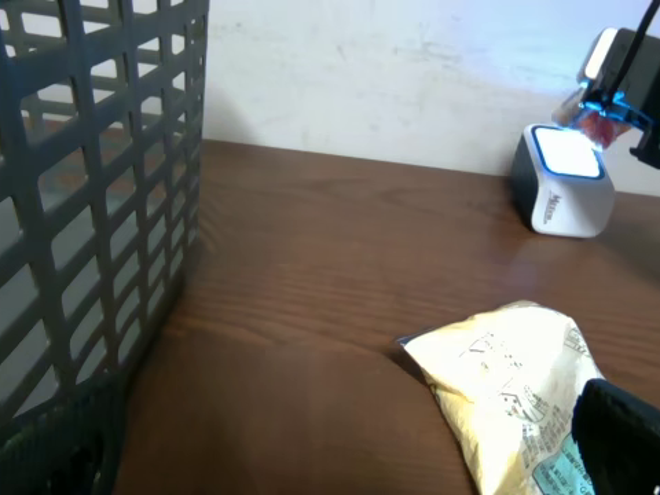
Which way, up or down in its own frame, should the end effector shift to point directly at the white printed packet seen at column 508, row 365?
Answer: down
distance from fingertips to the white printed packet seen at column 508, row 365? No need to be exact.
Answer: 0.19 m
